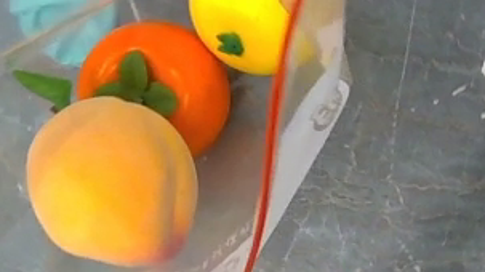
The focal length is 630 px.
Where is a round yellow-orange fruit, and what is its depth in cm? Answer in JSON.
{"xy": [109, 168], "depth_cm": 27.2}
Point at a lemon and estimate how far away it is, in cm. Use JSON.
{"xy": [237, 13], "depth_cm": 30.1}
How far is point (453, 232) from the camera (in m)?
0.334
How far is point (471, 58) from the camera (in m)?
0.334
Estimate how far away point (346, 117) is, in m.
0.356
